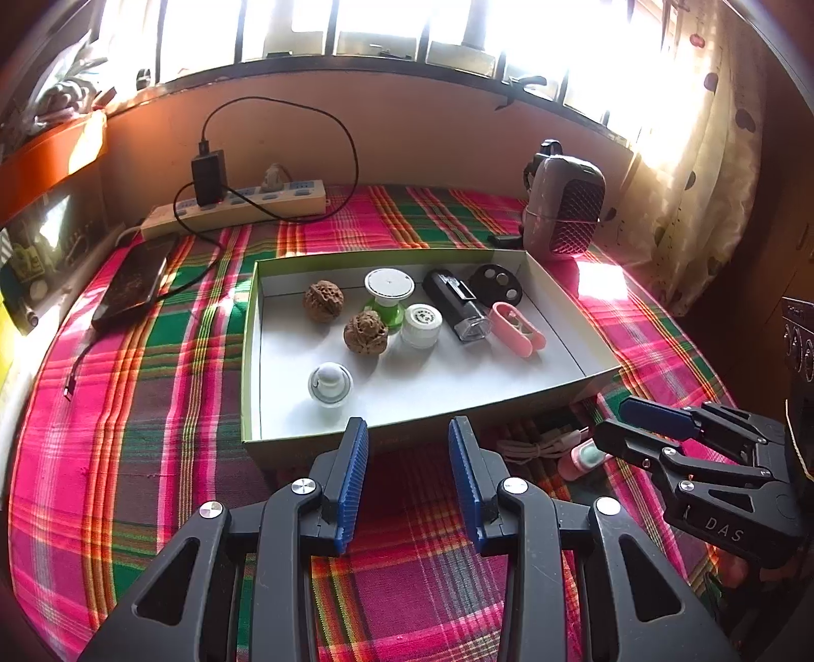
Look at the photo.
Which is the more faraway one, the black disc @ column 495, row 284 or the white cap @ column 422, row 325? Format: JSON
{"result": "black disc"}
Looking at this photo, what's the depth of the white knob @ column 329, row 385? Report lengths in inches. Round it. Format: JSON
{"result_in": 7}
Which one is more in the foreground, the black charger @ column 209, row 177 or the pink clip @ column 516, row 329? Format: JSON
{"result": "pink clip"}
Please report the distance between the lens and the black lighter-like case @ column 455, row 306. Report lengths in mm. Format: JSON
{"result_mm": 227}
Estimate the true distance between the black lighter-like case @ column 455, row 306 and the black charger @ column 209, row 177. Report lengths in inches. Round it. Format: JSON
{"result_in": 13}
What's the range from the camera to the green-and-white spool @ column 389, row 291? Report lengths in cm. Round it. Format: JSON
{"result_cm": 21}
